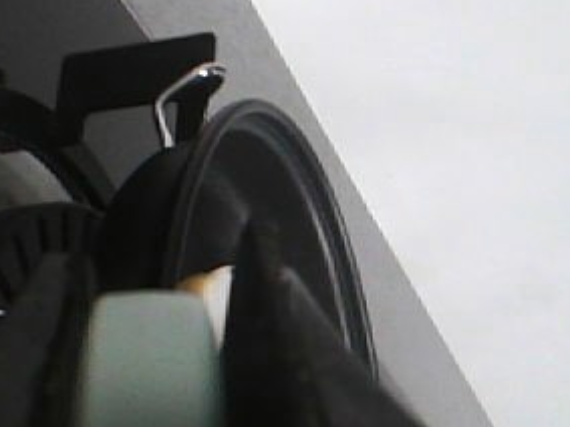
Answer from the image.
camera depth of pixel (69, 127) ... 271 millimetres
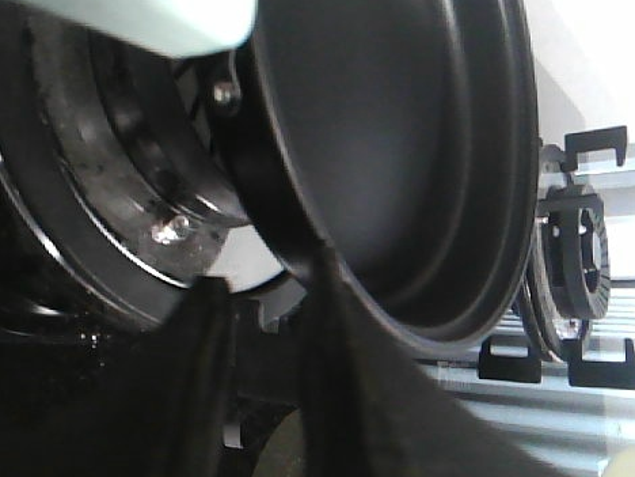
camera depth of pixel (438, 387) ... 86 millimetres
